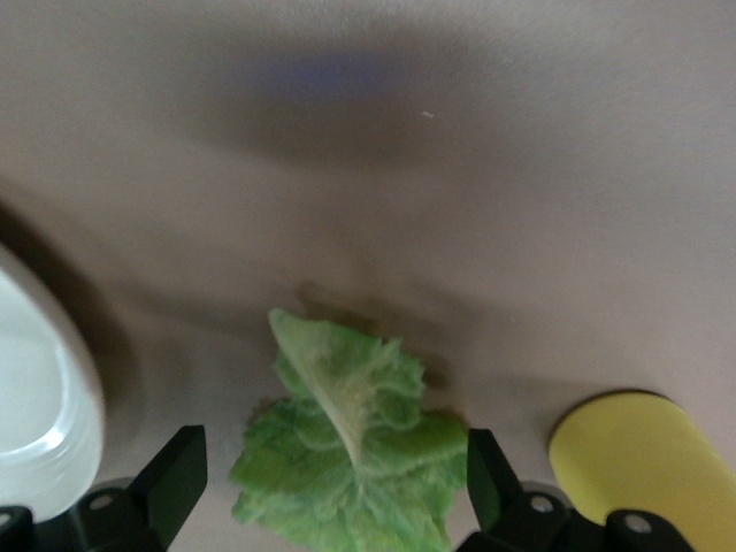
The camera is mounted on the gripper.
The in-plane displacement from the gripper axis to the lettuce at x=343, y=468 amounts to 0.1cm left and 2.9cm down.
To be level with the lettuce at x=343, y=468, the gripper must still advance 3.1cm.
